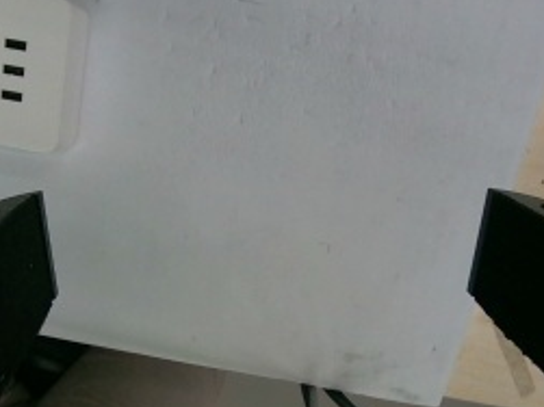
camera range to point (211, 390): 49.5 cm
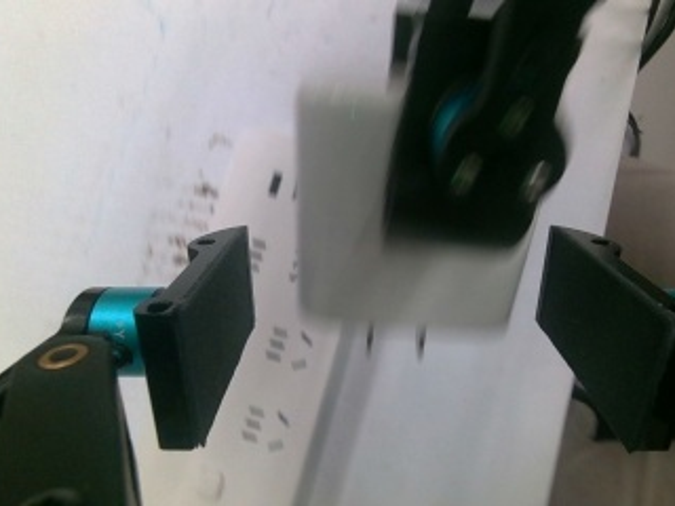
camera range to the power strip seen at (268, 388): 23.7 cm
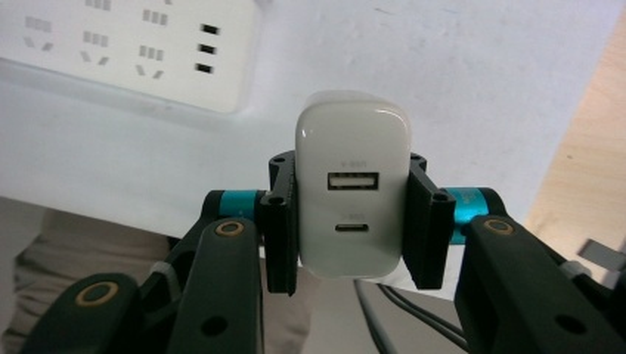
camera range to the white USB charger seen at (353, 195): 9.5 cm
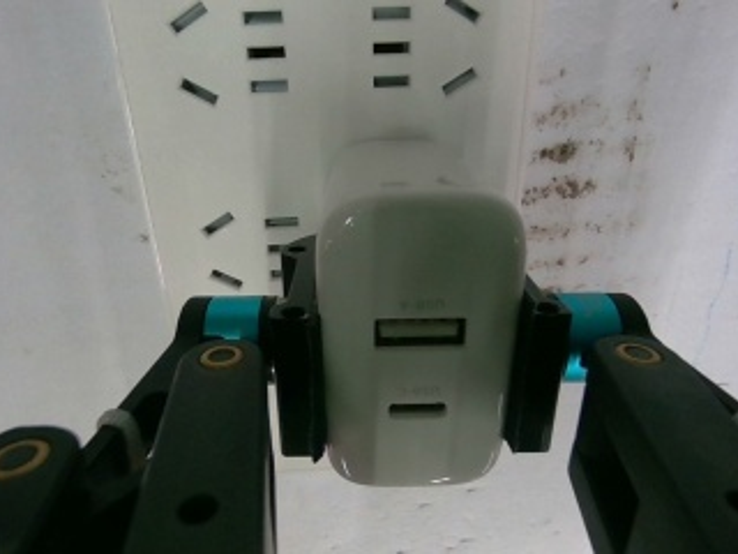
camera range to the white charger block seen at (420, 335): 8.1 cm
